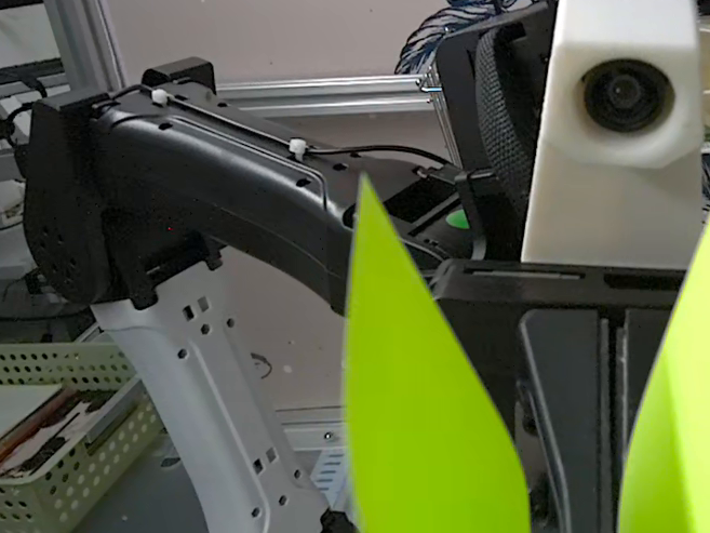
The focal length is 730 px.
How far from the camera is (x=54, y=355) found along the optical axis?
104.6 centimetres

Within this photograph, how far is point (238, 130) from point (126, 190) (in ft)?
0.261

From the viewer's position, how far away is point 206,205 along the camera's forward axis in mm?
400

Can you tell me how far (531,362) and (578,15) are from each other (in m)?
0.079

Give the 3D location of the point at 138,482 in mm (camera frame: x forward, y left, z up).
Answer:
(893, 207, -205)

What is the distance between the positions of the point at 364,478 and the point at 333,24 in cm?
69.5

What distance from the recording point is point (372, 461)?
7.4 cm

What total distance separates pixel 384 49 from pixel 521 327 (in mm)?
575

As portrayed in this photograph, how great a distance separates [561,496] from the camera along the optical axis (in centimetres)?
15.0

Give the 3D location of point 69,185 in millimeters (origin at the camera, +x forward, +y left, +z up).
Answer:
(445, 142, 43)

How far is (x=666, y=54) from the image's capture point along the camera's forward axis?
0.467 feet

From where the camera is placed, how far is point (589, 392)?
166mm

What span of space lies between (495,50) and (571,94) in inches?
4.03

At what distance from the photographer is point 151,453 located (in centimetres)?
93.0

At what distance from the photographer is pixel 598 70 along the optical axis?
155 millimetres

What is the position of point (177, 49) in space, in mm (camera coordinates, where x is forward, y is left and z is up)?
(790, 166, 206)

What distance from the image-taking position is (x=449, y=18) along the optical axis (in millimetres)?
687
